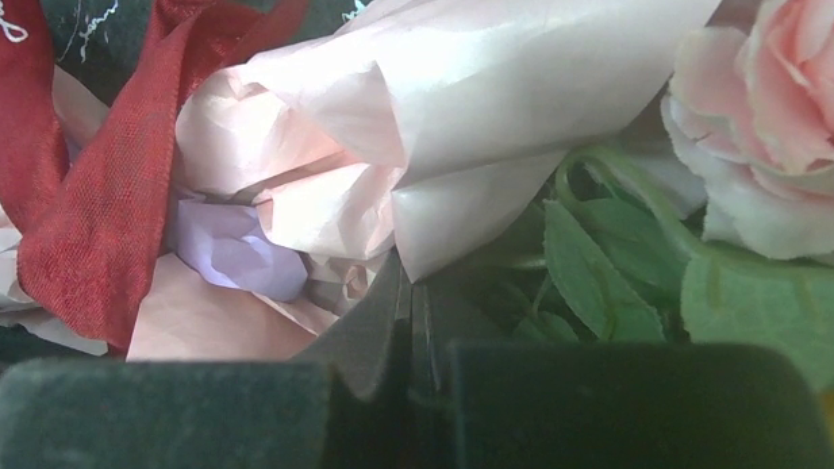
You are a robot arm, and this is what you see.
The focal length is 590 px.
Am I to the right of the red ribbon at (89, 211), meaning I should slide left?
Yes.
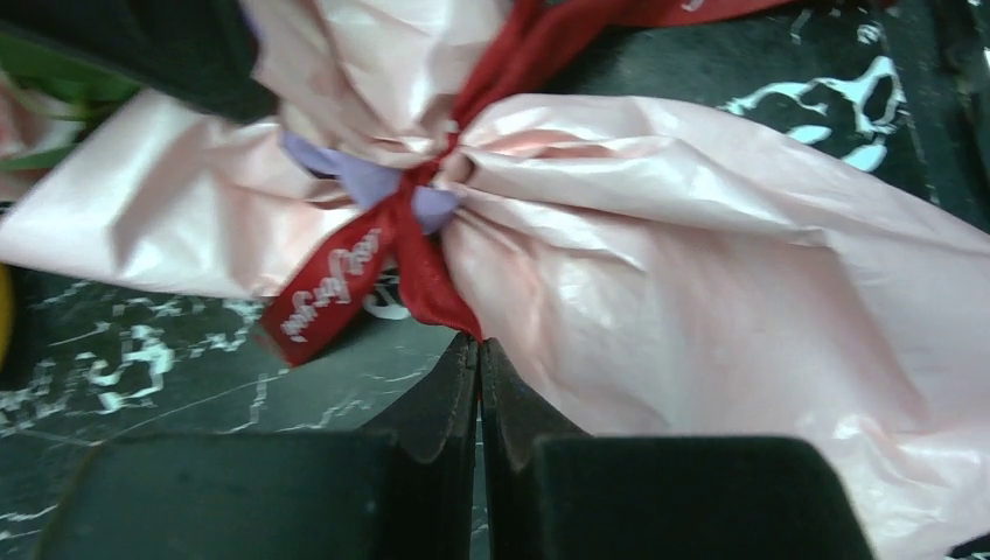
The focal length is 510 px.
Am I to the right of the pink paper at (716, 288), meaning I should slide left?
No.
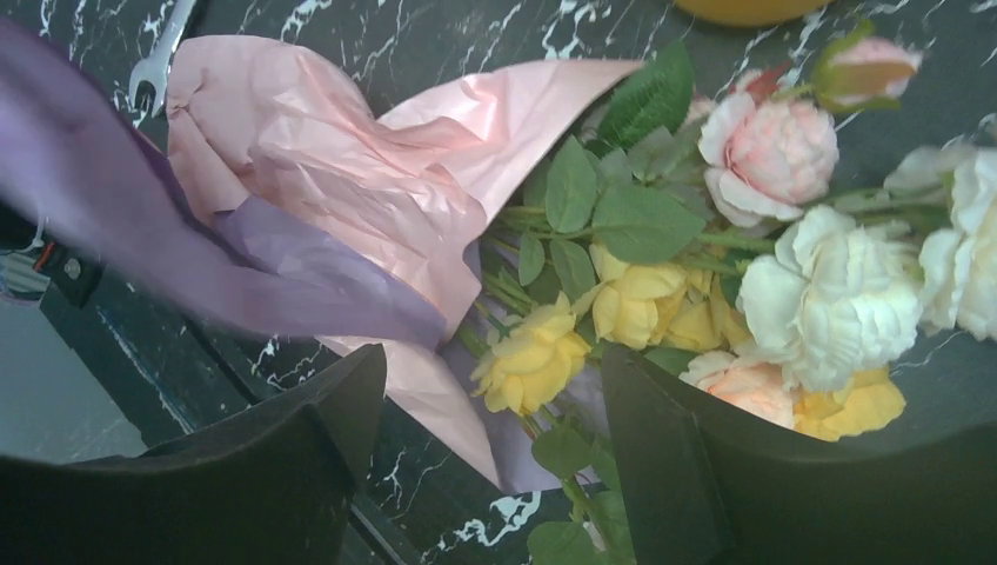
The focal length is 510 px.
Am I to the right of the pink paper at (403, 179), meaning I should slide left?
Yes.
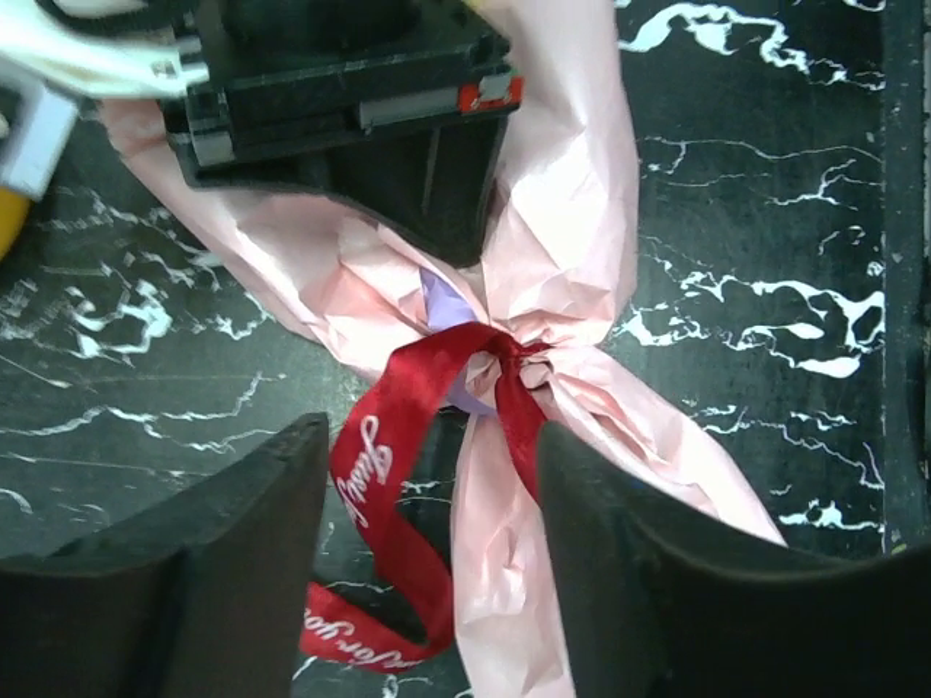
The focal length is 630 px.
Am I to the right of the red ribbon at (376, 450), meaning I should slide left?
Yes.
